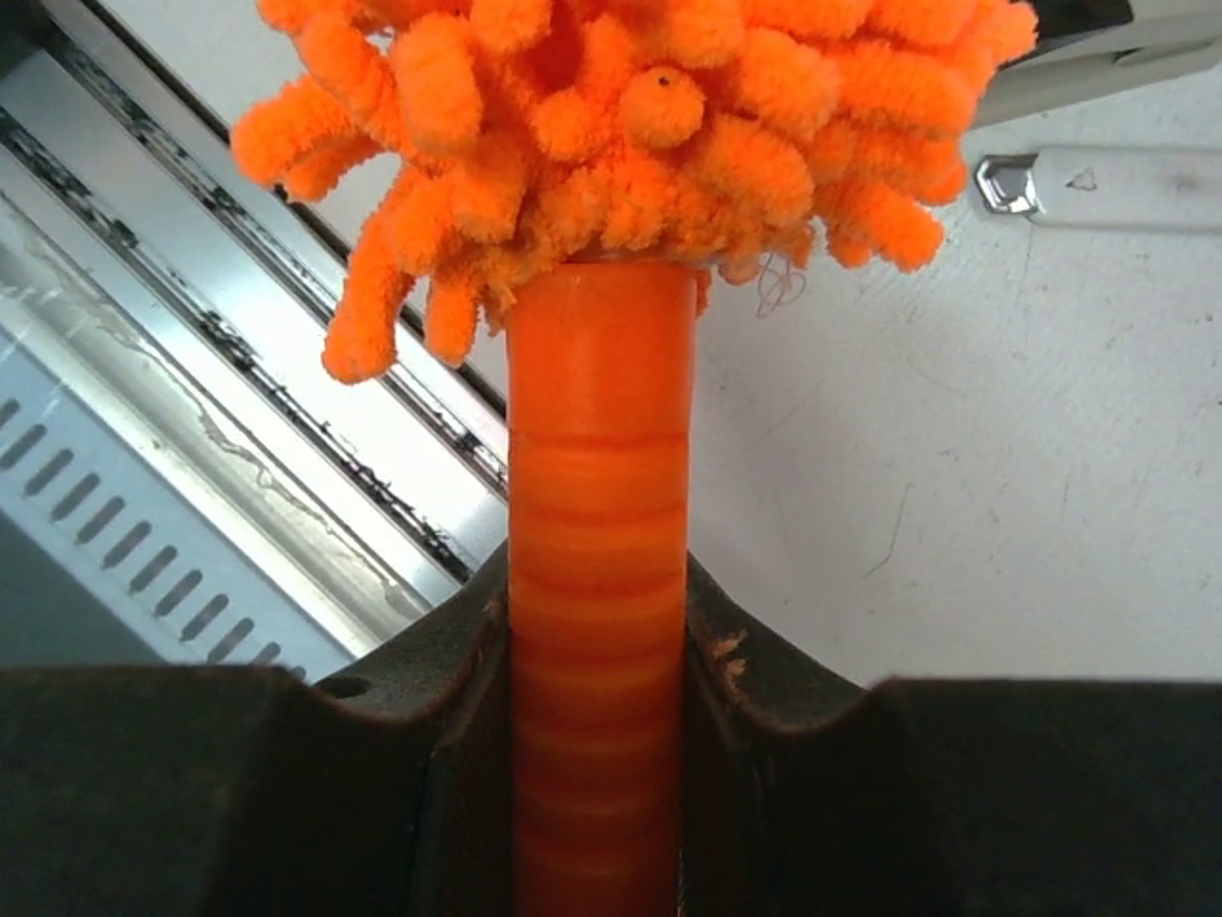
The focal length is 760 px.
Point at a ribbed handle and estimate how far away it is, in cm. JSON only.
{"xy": [600, 333], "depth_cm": 8.8}
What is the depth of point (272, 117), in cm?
8.0
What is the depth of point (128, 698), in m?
0.034
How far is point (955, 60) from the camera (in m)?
0.079
